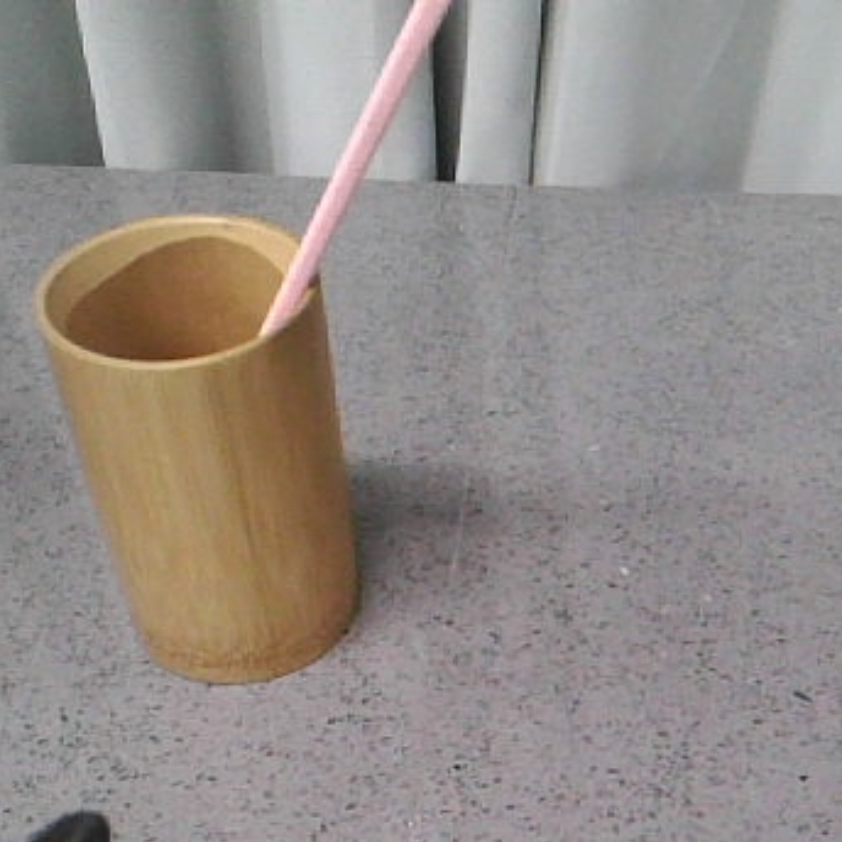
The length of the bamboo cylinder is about 0.145 meters.
